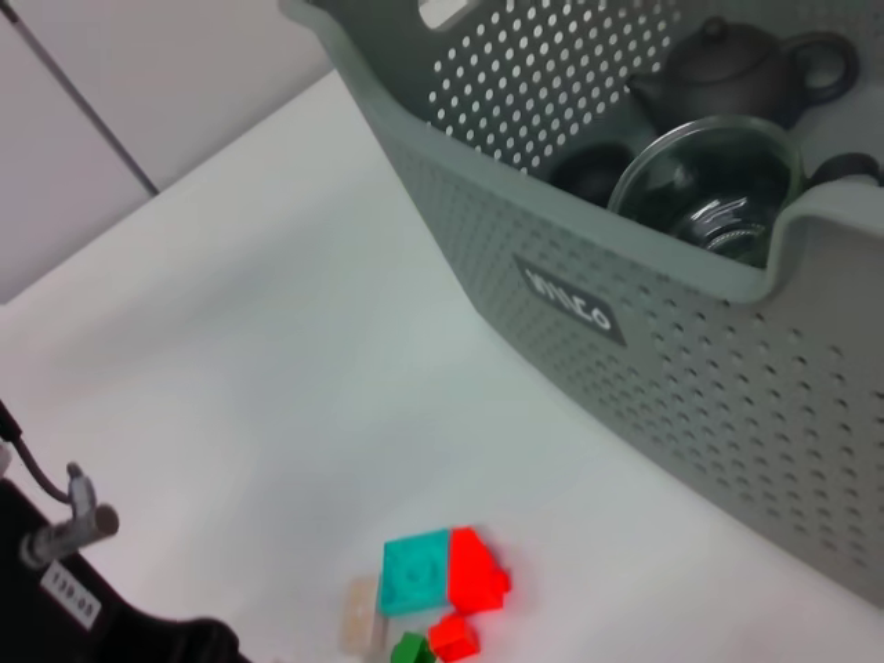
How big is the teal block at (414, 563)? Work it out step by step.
True size: about 3.1 cm
Opposite edges: (413, 611), (415, 537)
Size in the image = sqrt((415 - 413)^2 + (611 - 537)^2) = 74 px
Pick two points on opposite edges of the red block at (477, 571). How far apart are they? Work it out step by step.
True size: about 2.2 cm
Opposite edges: (449, 571), (503, 571)
Size in the image = 503 - 449 = 54 px
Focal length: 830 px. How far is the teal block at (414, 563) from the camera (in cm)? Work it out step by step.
Depth = focal length * true size / size in the image = 830 * 3.1 / 74 = 34.8 cm
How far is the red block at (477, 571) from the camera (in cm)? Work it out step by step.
Depth = focal length * true size / size in the image = 830 * 2.2 / 54 = 33.8 cm
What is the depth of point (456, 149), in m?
0.279
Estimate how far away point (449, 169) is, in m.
0.277
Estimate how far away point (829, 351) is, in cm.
19.1
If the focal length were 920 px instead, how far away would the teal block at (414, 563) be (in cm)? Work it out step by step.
Depth = focal length * true size / size in the image = 920 * 3.1 / 74 = 38.5 cm
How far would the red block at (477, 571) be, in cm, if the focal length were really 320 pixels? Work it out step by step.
Depth = focal length * true size / size in the image = 320 * 2.2 / 54 = 13.0 cm
